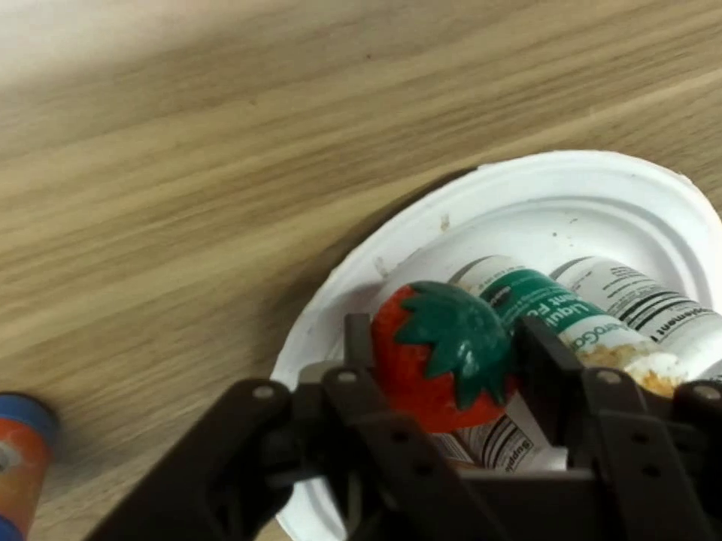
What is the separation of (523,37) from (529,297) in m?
0.088

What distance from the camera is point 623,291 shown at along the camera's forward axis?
7.67 inches

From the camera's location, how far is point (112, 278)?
0.181m

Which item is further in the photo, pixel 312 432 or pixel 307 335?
pixel 307 335

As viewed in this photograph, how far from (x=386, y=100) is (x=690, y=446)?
13.0cm

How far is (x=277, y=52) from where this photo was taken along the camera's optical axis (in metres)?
0.168

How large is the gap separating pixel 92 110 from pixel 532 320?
0.142 meters

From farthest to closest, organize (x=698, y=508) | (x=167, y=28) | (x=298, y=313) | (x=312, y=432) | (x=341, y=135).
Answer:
(x=298, y=313)
(x=341, y=135)
(x=167, y=28)
(x=312, y=432)
(x=698, y=508)

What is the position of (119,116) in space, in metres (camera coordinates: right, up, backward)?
(-0.072, 0.046, -0.163)

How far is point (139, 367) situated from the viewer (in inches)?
7.76

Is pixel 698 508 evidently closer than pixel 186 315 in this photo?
Yes

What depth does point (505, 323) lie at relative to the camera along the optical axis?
7.21 inches

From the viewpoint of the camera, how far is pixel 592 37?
0.195 m

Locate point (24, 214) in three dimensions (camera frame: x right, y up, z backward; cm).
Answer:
(-10.3, 1.7, -16.6)

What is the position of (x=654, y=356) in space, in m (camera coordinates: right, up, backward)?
(0.083, -0.024, -0.158)

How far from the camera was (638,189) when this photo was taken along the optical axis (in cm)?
20.5

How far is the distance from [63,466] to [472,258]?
0.174 metres

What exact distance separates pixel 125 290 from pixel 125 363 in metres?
0.029

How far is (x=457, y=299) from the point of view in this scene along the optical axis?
0.168 meters

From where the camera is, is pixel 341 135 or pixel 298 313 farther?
pixel 298 313

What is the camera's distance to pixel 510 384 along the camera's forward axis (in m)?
0.162

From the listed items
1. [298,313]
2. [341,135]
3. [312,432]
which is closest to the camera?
[312,432]

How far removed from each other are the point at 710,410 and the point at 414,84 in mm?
126
